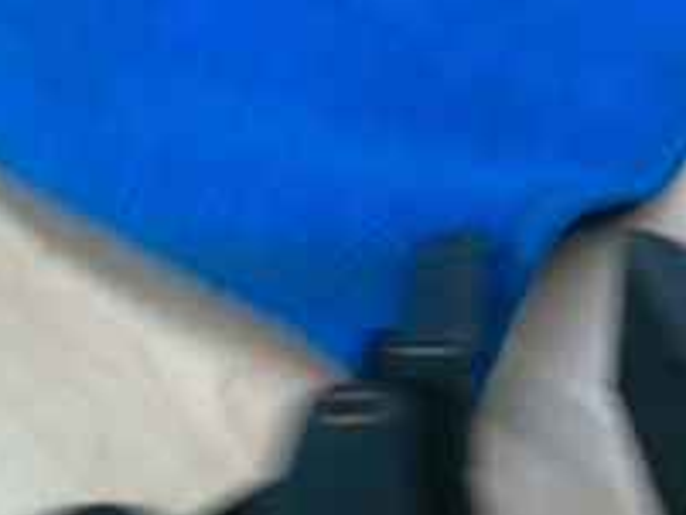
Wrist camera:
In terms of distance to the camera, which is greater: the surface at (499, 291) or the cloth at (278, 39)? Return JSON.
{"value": "cloth at (278, 39)"}

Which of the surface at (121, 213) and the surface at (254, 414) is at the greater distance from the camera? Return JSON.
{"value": "surface at (121, 213)"}

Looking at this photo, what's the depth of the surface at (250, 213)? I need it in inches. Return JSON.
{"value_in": 6.3}

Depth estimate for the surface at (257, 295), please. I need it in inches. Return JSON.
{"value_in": 6.1}

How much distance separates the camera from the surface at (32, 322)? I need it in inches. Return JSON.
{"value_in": 6.8}

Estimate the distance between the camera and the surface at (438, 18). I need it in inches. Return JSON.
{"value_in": 7.2}

